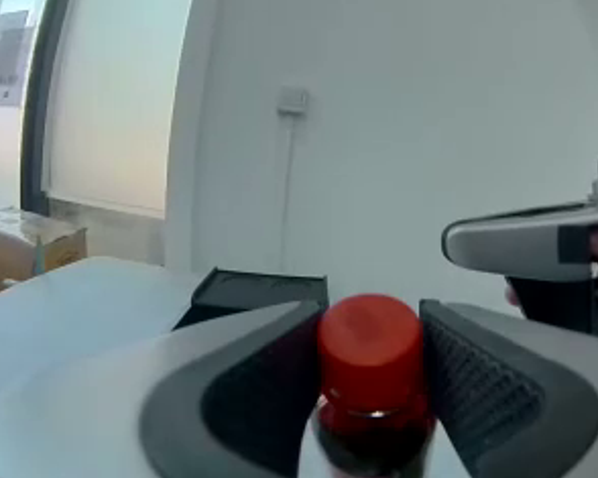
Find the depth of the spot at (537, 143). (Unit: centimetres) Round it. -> The spot at (537, 143) sits about 83 cm away.
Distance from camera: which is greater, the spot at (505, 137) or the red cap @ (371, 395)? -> The spot at (505, 137) is farther.
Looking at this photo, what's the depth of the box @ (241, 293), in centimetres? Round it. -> Depth: 63 cm.
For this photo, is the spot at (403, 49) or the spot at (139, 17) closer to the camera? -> The spot at (403, 49), by the look of it.
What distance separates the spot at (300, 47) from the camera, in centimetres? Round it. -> I'd say 83 cm.
